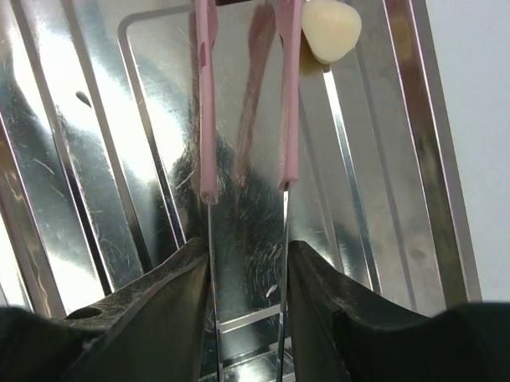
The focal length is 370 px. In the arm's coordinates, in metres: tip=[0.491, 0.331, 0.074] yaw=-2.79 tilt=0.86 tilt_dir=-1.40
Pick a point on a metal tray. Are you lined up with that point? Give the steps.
Metal tray: pixel (63, 79)
Going straight down, the gripper lands at: (227, 229)
Offset right in the image: about -0.084 m
Offset up in the image: about 0.078 m
Image right, in the arm's axes = (cos(yaw), sin(yaw)) = (cos(-2.79), sin(-2.79)) = (-0.939, -0.344)
Image up, in the arm's axes = (-sin(yaw), cos(yaw)) = (0.344, -0.939)
Move = offset right * image right + offset up * image up = -0.084 * (-0.939, -0.344) + 0.078 * (0.344, -0.939) = (0.106, -0.044) m
New position = tip + move = (0.491, 0.331) + (0.106, -0.044) = (0.597, 0.287) m
Length of the move = sqrt(0.106^2 + (-0.044)^2) = 0.115 m
Lined up (within 0.02 m)? 0.115 >= 0.02, so no
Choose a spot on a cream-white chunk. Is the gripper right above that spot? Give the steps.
Cream-white chunk: pixel (332, 23)
Going straight down, the gripper lands at: (227, 229)
Offset right in the image: about 0.051 m
Offset up in the image: about 0.111 m
Image right, in the arm's axes = (cos(yaw), sin(yaw)) = (cos(-2.79), sin(-2.79)) = (-0.939, -0.344)
Image up, in the arm's axes = (-sin(yaw), cos(yaw)) = (0.344, -0.939)
Move = offset right * image right + offset up * image up = 0.051 * (-0.939, -0.344) + 0.111 * (0.344, -0.939) = (-0.010, -0.122) m
New position = tip + move = (0.491, 0.331) + (-0.010, -0.122) = (0.481, 0.209) m
Length of the move = sqrt((-0.010)^2 + (-0.122)^2) = 0.122 m
Lined up (within 0.02 m)? 0.122 >= 0.02, so no
